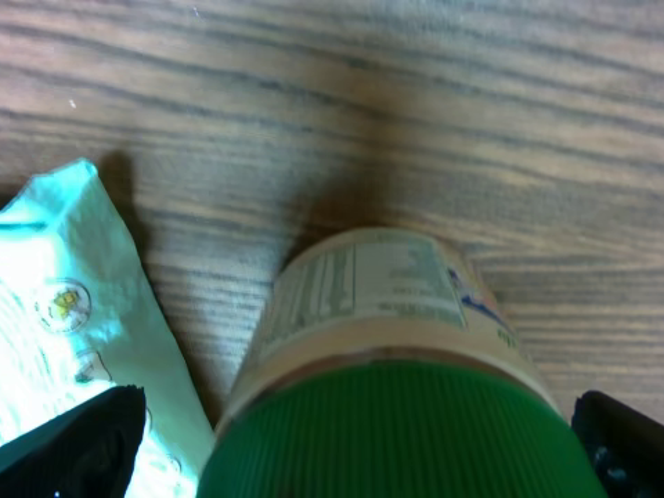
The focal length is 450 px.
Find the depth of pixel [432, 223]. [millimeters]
121 mm
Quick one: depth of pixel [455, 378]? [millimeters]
64 mm
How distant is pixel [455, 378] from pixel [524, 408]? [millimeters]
11 mm
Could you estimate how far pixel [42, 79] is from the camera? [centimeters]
11.2 cm
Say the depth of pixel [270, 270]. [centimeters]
12.8 cm
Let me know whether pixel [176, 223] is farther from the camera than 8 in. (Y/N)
N
